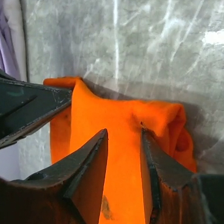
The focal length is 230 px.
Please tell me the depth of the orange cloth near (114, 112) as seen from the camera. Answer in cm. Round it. 17 cm.
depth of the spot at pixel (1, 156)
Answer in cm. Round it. 69 cm.
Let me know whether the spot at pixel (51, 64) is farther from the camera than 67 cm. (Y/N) N.
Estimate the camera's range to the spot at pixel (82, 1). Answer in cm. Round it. 23 cm.
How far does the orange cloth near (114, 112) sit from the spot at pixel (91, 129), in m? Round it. 0.04 m.
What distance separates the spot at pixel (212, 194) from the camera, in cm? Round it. 3 cm.
